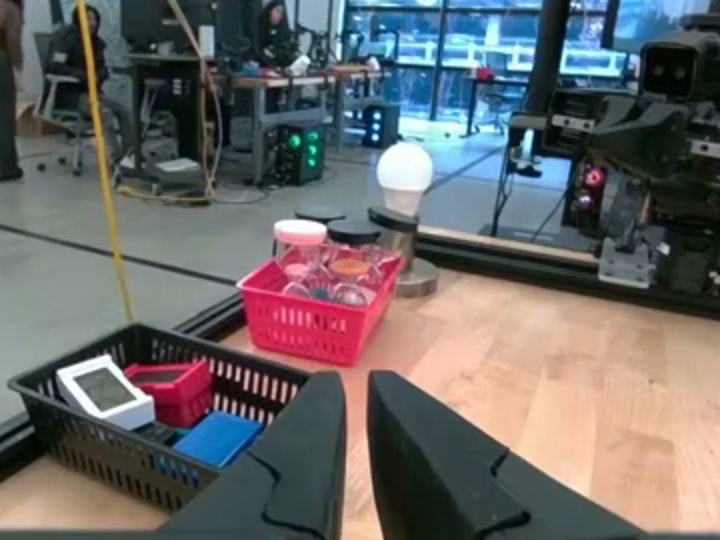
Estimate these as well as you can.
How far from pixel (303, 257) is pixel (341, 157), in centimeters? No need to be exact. Just about 490 centimeters.
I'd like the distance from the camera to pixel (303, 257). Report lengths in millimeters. About 555 millimeters.
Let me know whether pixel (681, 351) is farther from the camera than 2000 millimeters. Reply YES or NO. NO.
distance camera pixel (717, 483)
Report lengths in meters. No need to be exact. It's about 0.42 meters away.
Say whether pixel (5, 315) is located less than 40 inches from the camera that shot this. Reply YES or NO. NO.
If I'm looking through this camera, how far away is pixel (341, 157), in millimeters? Roughly 5366 millimeters from the viewpoint.
